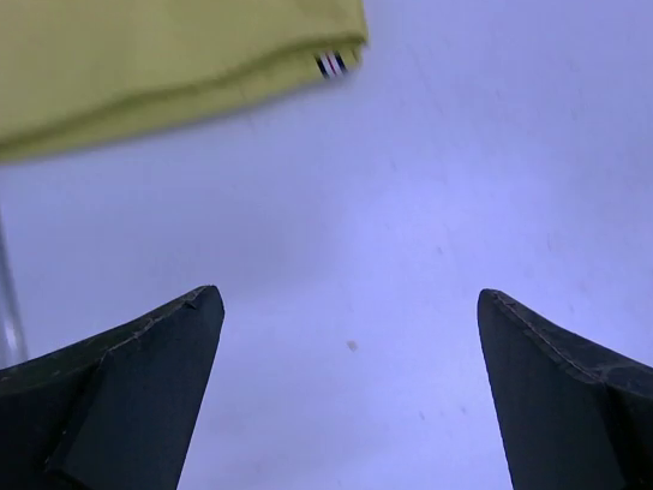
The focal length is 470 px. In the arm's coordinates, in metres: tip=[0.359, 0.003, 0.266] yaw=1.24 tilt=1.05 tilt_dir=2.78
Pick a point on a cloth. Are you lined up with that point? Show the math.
Cloth: pixel (113, 45)
Where the gripper would land, going straight down: (344, 315)
Error right in the picture ≈ -0.186 m
Error up in the picture ≈ 0.209 m
Picture right, in the arm's axes = (cos(yaw), sin(yaw)) = (cos(1.24), sin(1.24)) = (0.325, 0.946)
Picture up, in the arm's axes = (-sin(yaw), cos(yaw)) = (-0.946, 0.325)
Move = error right × picture right + error up × picture up = -0.186 × (0.325, 0.946) + 0.209 × (-0.946, 0.325) = (-0.258, -0.108) m
Target = tip + move = (0.359, 0.003) + (-0.258, -0.108) = (0.101, -0.105) m
Distance to move = √((-0.258)² + (-0.108)²) = 0.280 m
Lined up (within 0.02 m)? 0.280 ≥ 0.02, so no
